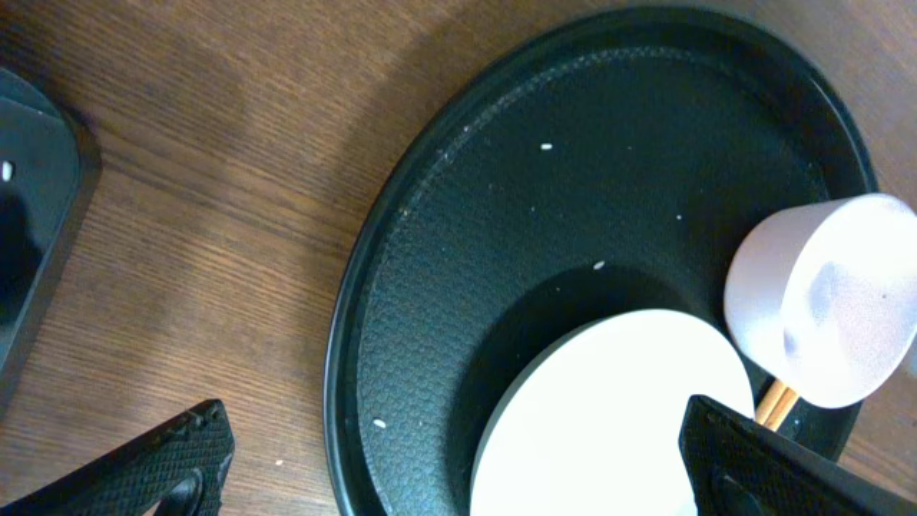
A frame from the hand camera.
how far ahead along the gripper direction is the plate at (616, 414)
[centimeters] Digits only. 12.9
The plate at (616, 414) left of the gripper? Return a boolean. false
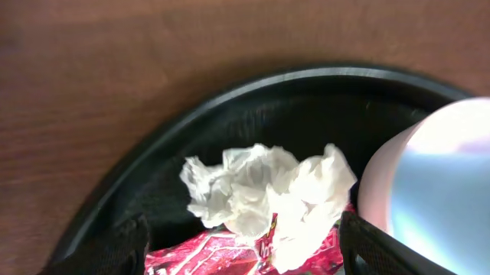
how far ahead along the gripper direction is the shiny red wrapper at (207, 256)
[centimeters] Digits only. 2.7
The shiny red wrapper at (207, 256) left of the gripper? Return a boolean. true
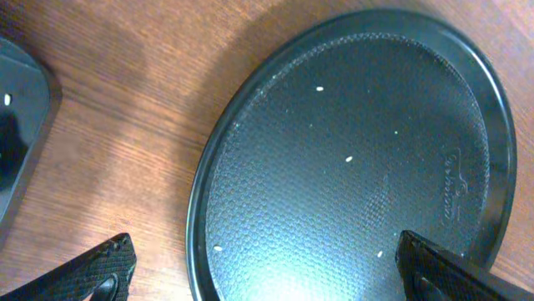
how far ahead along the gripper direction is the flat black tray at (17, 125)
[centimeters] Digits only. 8.1
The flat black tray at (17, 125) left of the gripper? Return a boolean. true
